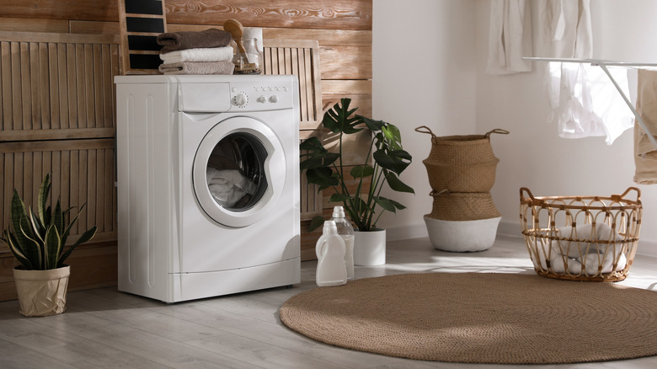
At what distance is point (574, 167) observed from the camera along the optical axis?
425 cm

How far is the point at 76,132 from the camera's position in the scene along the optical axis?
309 cm

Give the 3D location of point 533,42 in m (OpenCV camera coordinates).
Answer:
(1.08, -0.75, 4.39)

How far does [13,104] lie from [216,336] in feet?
3.85

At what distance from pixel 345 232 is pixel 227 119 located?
25.0 inches

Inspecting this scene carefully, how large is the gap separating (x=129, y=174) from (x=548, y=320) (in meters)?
1.55

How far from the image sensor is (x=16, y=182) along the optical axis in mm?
2979

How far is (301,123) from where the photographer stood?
3.73 m

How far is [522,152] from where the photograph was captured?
4523mm

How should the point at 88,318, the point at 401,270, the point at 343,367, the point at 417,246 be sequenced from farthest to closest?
the point at 417,246 → the point at 401,270 → the point at 88,318 → the point at 343,367

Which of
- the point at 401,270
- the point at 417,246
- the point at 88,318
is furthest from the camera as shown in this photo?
the point at 417,246

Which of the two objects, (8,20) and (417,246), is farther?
(417,246)

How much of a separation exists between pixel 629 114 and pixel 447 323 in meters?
1.79

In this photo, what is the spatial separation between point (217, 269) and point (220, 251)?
6cm

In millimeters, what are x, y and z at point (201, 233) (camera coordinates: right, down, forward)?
(-444, 173, 2918)

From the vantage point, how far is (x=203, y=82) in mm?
2875

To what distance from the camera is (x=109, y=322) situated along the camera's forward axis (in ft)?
8.73

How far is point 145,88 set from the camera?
291 centimetres

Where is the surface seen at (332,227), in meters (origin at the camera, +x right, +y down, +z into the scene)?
(0.01, 0.15, 3.00)

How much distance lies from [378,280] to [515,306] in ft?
2.06

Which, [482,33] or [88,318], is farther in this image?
[482,33]

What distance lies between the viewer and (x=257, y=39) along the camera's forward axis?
3.24 metres

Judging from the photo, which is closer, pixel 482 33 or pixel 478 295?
pixel 478 295
